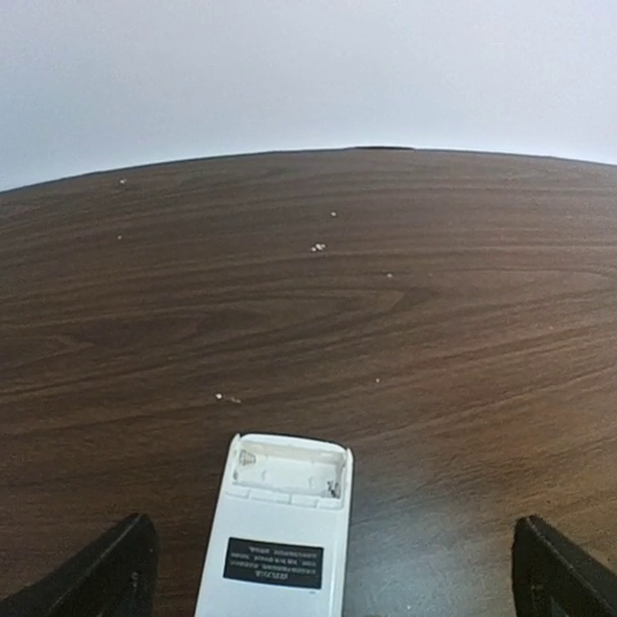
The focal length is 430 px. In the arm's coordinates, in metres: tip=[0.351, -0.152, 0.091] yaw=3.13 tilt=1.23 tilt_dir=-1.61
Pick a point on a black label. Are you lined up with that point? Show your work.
Black label: at (257, 562)
Going straight down, the gripper lands at: (319, 590)
Gap right in the picture ≈ -0.024 m
Gap up in the picture ≈ 0.010 m
Picture right, in the arm's axes = (cos(yaw), sin(yaw)) = (cos(3.13), sin(3.13)) = (-1.000, 0.012)
Picture up, in the arm's axes = (-sin(yaw), cos(yaw)) = (-0.012, -1.000)
Move = gap right × picture right + gap up × picture up = -0.024 × (-1.000, 0.012) + 0.010 × (-0.012, -1.000) = (0.024, -0.010) m
Goal = tip + move = (0.351, -0.152) + (0.024, -0.010) = (0.375, -0.162) m
Distance to move = √(0.024² + (-0.010)²) = 0.026 m
Lined up (within 0.02 m)? 0.026 ≥ 0.02, so no
